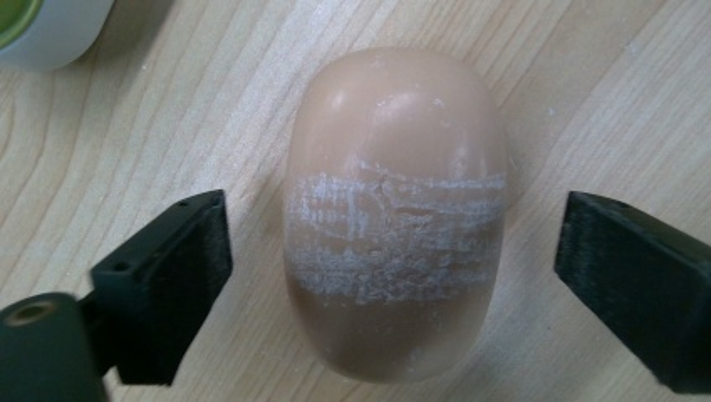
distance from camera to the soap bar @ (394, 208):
7.5 cm
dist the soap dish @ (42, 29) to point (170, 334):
7.2 cm
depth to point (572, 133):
10.8 cm
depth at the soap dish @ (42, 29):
7.9 cm
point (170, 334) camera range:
6.7 cm
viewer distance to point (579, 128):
10.7 cm
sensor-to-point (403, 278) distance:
7.8 cm
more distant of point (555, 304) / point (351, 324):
Point (555, 304)
